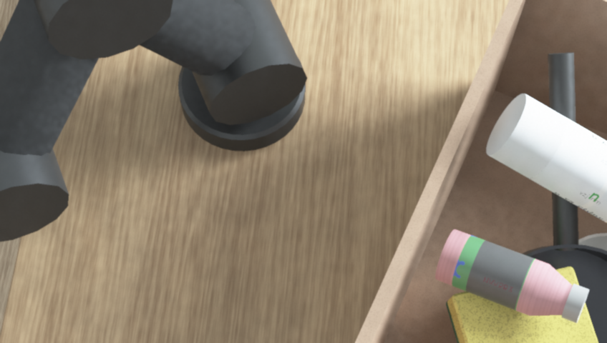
The span of the bottle at pixel x=508, y=278 from edge to edge is 1.8 inches.
Lengthwise, the bottle at pixel x=508, y=278 comes in at around 4.8 inches.
The bottle at pixel x=508, y=278 is at a depth of 34.7 inches.
